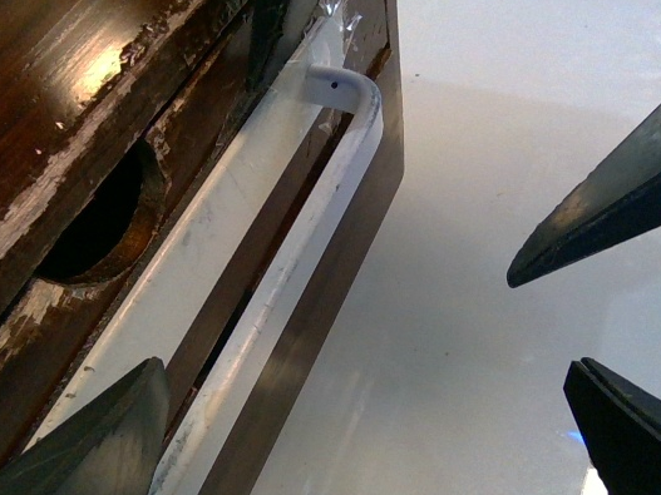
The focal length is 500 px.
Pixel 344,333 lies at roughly 301mm from the camera.
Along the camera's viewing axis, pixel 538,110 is 368mm out.
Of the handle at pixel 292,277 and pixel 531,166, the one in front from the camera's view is the handle at pixel 292,277.
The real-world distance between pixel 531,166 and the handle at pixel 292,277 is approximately 266mm.
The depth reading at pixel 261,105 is 152mm.
